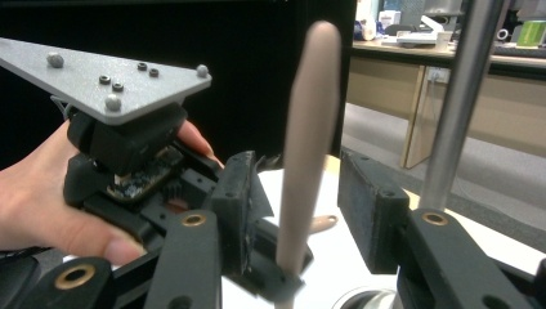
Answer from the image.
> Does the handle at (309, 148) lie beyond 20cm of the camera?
no
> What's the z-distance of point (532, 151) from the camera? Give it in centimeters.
129.2cm
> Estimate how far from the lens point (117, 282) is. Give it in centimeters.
6.1cm
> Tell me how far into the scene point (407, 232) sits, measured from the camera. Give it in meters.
0.069m
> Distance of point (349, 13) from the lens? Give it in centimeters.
105.0cm
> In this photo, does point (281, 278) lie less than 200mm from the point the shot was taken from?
yes
